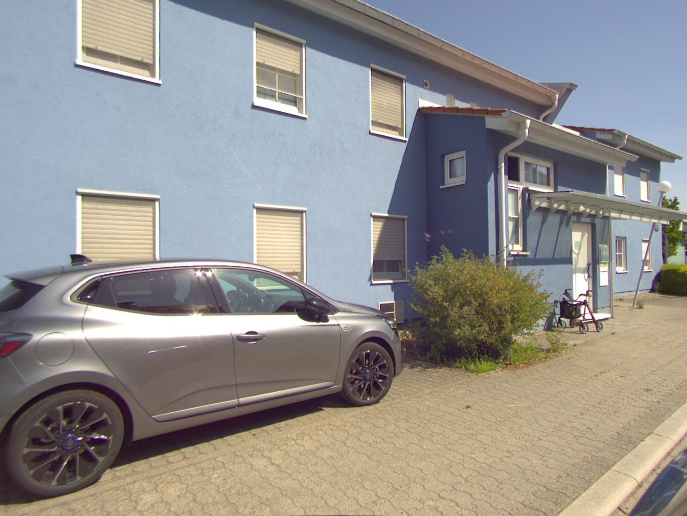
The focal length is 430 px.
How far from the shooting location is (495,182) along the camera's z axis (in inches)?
308

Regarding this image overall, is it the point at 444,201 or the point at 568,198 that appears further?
the point at 568,198

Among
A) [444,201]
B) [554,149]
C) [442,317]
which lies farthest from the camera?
[554,149]

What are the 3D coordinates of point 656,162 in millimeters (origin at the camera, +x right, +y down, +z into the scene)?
(13235, -3864, 18085)

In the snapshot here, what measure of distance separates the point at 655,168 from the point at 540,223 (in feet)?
43.2

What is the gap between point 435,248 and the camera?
28.8 feet

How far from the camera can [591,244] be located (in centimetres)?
1040

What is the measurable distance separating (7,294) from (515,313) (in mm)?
5629

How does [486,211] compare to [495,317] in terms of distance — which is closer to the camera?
[495,317]

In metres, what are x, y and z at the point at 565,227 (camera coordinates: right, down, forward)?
(4.86, -0.65, 9.36)

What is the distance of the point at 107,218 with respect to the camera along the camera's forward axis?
17.9ft

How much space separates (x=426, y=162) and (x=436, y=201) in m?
0.84

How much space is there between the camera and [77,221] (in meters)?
5.22

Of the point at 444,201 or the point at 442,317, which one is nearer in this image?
the point at 442,317

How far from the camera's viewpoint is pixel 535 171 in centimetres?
896

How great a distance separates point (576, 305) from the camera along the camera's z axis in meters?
8.61

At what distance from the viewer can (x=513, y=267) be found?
21.9ft

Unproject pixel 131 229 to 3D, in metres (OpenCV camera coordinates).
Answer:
(-2.81, -0.36, 5.62)

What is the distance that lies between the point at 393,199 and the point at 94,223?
5134 mm

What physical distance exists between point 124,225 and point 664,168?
21.4 metres

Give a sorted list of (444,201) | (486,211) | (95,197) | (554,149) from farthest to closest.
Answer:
(554,149) → (444,201) → (486,211) → (95,197)

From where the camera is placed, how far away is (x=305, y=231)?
23.5 feet

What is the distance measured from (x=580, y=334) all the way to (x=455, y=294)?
3.71m
